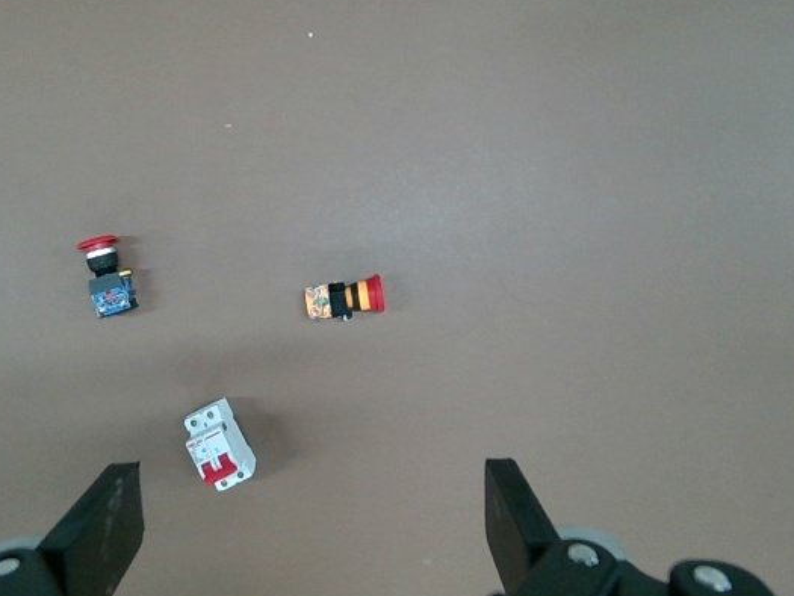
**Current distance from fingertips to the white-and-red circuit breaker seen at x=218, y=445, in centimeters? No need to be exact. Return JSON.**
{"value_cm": 40}

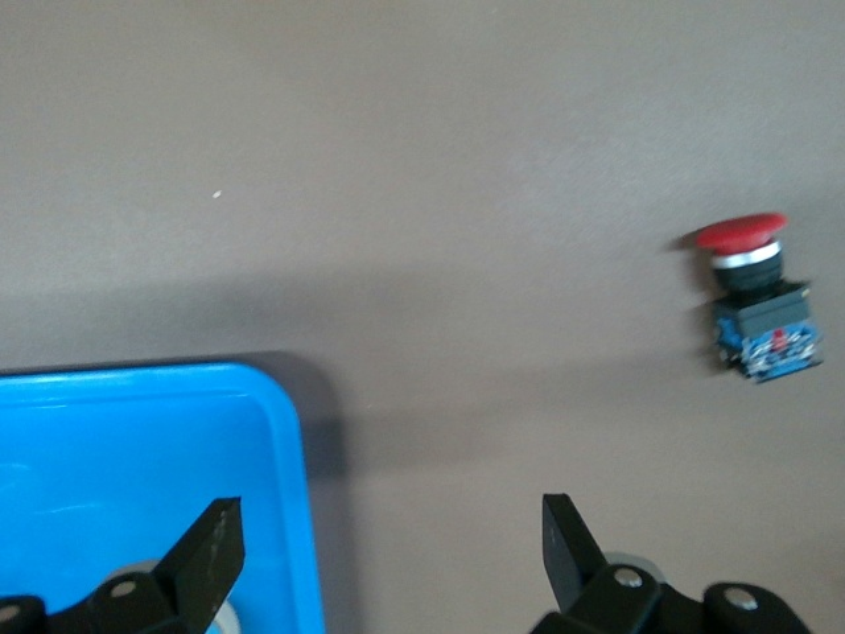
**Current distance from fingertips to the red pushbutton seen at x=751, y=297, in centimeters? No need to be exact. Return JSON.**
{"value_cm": 20}

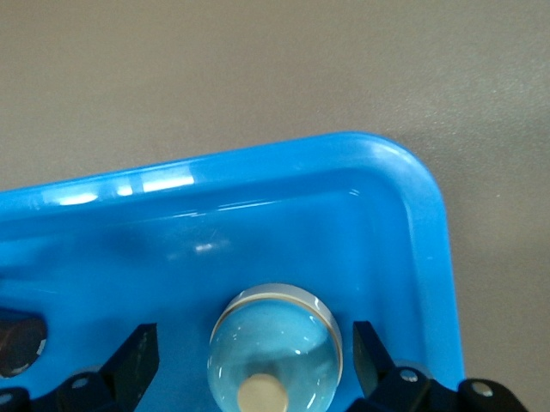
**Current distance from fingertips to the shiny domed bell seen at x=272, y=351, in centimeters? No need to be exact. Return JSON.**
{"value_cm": 3}

